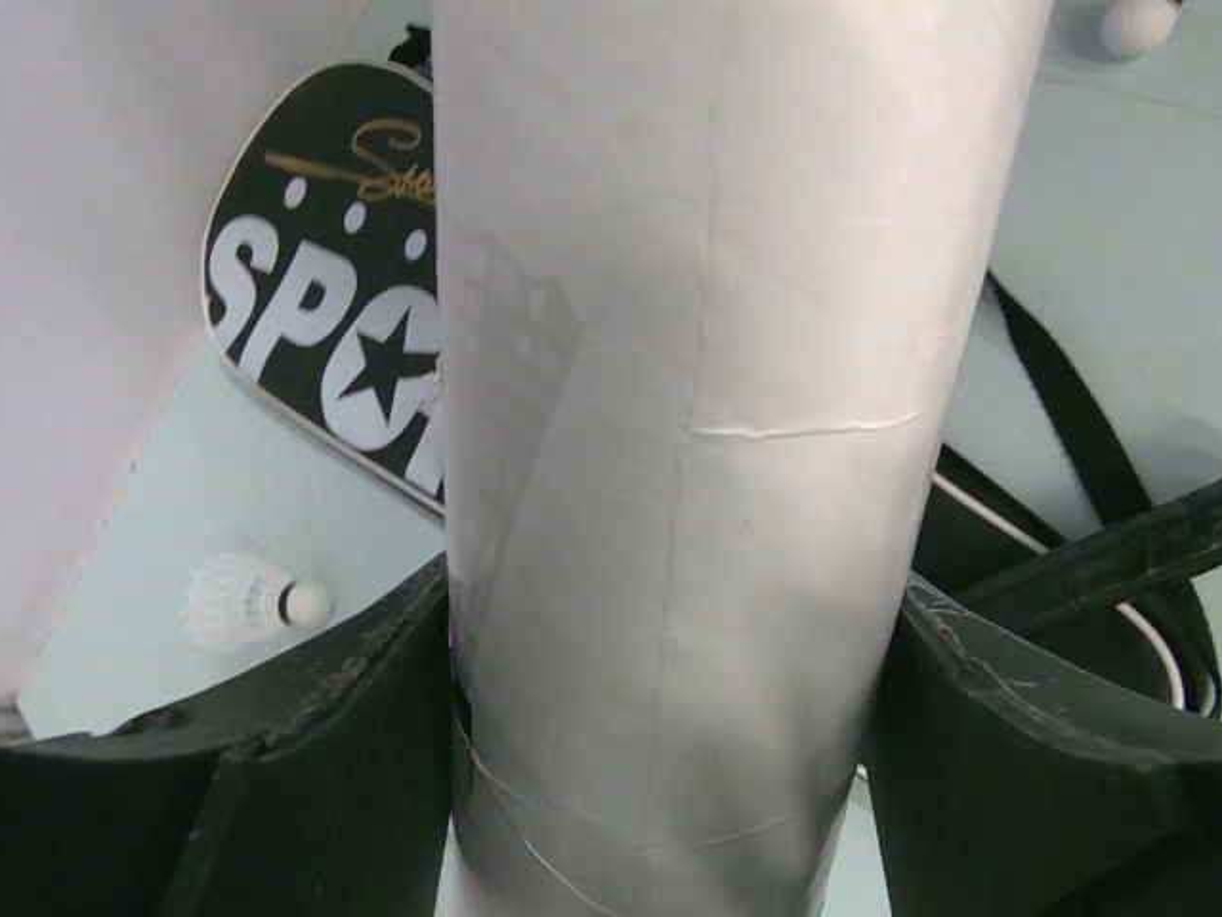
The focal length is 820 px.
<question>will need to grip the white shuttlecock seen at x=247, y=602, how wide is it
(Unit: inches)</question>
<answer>2.0 in.</answer>
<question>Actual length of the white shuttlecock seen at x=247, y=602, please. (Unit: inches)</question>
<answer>3.0 in.</answer>
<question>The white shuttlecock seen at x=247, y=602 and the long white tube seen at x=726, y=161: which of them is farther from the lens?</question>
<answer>The white shuttlecock.</answer>
